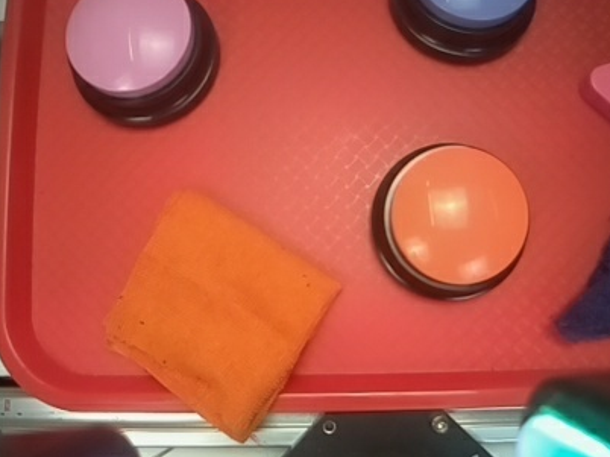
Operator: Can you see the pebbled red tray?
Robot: yes
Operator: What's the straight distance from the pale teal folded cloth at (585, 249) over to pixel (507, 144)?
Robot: can't see any pale teal folded cloth
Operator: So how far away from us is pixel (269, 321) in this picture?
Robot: 267 mm
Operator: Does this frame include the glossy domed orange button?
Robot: yes
